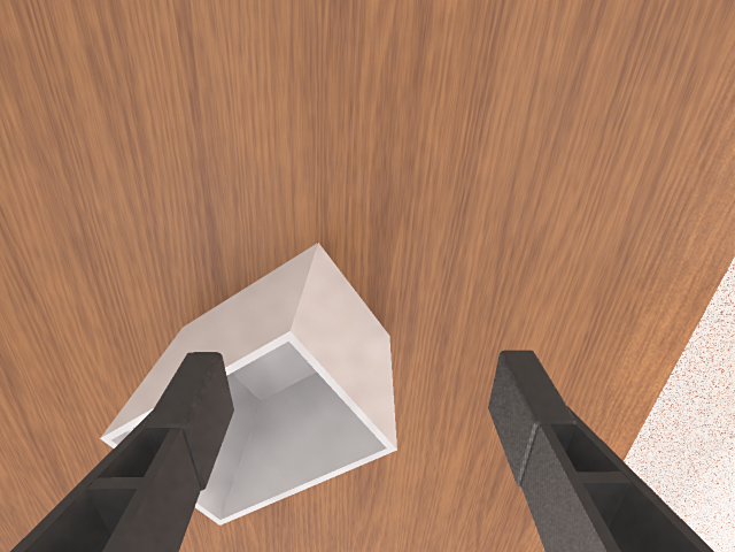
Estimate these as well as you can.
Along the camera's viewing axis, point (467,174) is 18.2 cm out.
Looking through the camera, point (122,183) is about 18.6 cm away.
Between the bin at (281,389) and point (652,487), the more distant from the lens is point (652,487).
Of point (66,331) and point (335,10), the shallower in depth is point (335,10).
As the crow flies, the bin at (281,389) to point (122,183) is 14.2 cm.
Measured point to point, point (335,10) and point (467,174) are 8.7 cm apart.
